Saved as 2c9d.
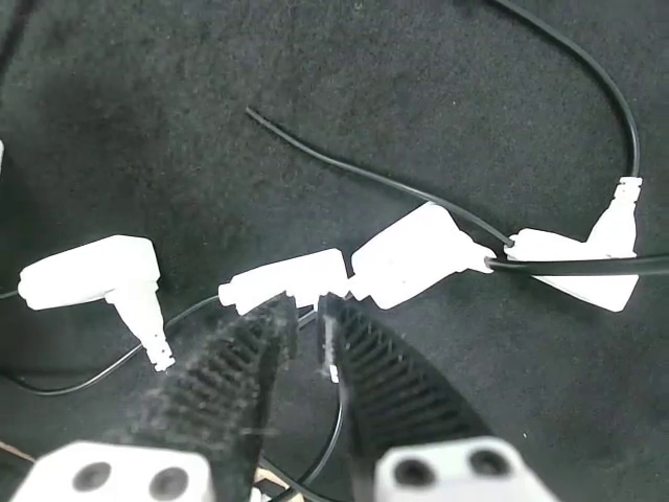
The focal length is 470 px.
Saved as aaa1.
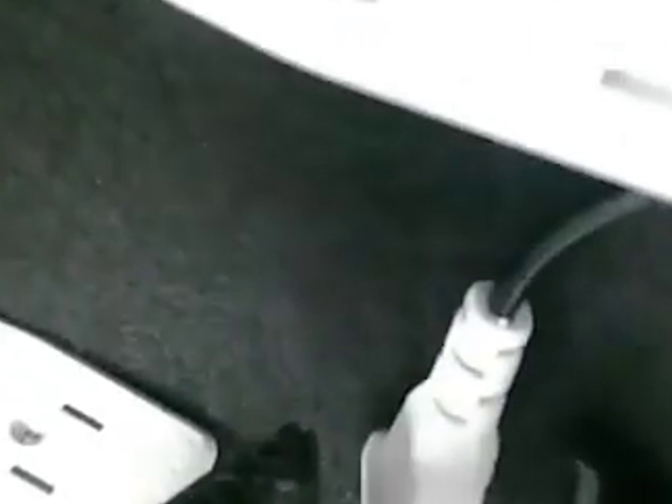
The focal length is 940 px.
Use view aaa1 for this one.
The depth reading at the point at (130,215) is twelve centimetres.
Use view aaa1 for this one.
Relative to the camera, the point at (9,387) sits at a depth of fourteen centimetres.
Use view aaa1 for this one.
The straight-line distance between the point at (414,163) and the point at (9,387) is eight centimetres.
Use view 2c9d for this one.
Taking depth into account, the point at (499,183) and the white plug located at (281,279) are eleven centimetres apart.
